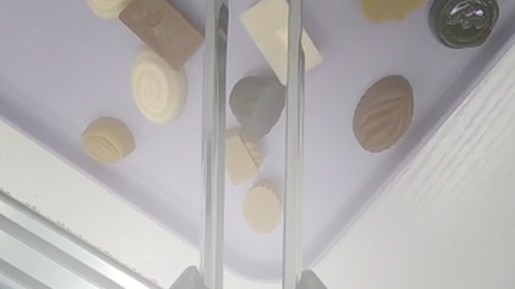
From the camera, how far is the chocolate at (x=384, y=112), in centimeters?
25.2 cm.
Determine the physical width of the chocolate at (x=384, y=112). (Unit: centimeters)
2.7 cm.
